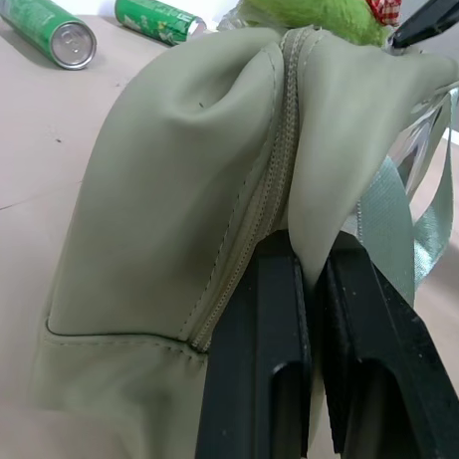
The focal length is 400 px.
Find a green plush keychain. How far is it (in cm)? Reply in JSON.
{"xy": [356, 10], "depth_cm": 13.5}
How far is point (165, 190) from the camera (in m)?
0.089
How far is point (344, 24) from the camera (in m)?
0.134
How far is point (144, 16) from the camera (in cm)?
59.2
